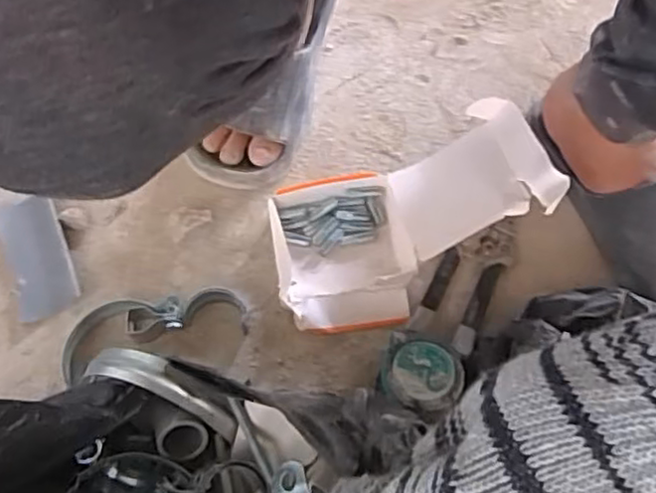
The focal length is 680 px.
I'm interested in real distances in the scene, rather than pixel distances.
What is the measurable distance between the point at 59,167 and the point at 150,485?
319 millimetres

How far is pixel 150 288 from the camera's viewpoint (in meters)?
0.611

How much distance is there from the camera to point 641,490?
159 mm

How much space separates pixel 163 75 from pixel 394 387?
336 mm

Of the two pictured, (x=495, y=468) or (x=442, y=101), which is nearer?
(x=495, y=468)

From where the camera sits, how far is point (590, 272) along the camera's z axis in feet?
1.903

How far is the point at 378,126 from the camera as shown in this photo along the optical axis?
68.4cm

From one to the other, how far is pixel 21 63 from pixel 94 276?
1.407ft

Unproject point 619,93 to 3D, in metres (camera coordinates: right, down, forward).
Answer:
(0.217, -0.113, 0.504)

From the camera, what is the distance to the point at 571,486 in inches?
6.45

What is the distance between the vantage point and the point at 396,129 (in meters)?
0.681

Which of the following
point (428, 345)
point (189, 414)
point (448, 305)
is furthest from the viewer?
point (448, 305)

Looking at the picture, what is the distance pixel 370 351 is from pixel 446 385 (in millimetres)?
77

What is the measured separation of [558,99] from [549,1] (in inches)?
8.41

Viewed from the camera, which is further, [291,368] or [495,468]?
[291,368]

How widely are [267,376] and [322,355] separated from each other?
0.159 feet

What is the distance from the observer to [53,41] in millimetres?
208

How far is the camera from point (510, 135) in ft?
1.859

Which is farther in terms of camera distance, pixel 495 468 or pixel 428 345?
pixel 428 345

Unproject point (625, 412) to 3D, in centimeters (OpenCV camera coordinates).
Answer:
(7.3, 4.1, 16.7)

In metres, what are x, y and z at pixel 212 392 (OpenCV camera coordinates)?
(-0.078, 0.098, 0.459)

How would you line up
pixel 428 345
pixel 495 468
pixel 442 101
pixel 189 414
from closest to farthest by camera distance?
pixel 495 468
pixel 189 414
pixel 428 345
pixel 442 101

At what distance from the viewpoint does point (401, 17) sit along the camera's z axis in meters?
0.752
